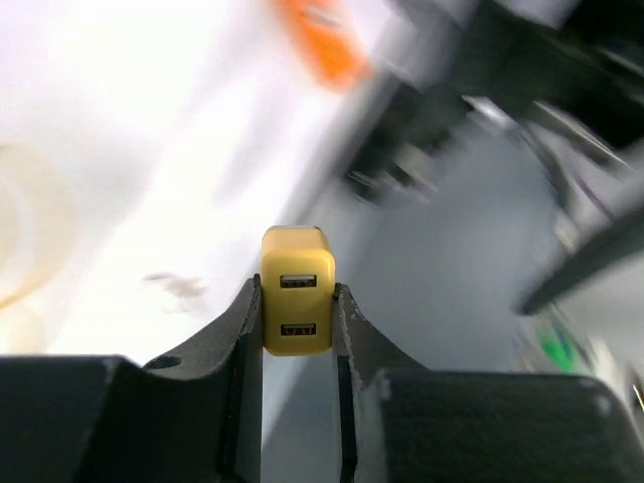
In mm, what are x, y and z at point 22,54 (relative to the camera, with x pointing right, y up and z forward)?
(-250, 159, 327)

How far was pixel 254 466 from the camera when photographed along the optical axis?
10.1 centimetres

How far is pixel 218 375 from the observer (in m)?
0.067

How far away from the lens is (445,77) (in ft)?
0.559

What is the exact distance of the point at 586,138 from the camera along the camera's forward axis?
182mm

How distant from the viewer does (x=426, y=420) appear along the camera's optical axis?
0.033 metres

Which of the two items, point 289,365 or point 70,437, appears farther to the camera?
point 289,365

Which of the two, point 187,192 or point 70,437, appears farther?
point 187,192

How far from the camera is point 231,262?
0.423 m

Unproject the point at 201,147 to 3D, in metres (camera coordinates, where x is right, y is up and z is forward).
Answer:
(-0.125, 0.101, 0.412)

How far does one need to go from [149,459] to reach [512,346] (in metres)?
0.796

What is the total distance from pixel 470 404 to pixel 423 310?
0.581m

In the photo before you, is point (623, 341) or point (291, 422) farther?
point (623, 341)

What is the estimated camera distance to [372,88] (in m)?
0.567

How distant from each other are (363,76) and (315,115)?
4.51 inches

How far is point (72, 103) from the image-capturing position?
1.134 ft

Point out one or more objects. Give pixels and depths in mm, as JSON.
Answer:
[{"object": "yellow plug", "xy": [298, 292], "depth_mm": 131}]
